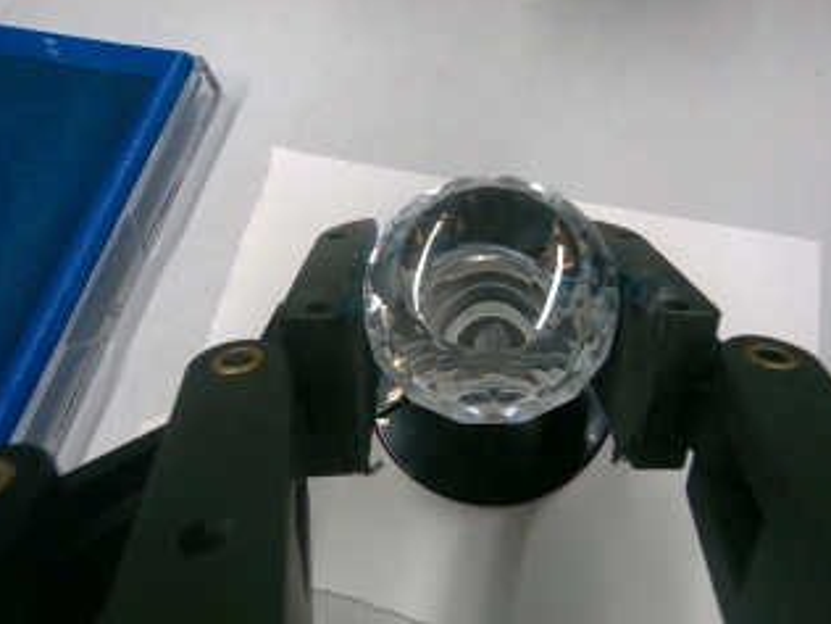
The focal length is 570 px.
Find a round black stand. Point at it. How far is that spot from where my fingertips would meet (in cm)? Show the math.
Where the fingertips would meet: pixel (472, 284), depth: about 10.8 cm
Round black stand: pixel (487, 464), depth: about 11.0 cm
Ahead = object depth - fingertip depth = 11.0 - 10.8 = 0.2 cm
Right of the fingertips: about 0.3 cm
Down from the fingertips: about 3.5 cm
Distance = sqrt(ahead^2 + right^2 + down^2) = sqrt(0.2^2 + 0.3^2 + 3.5^2) = 3.5 cm
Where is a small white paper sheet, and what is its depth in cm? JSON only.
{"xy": [585, 556], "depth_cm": 12.0}
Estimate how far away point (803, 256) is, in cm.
13.9
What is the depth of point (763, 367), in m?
0.075
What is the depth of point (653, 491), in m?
0.123
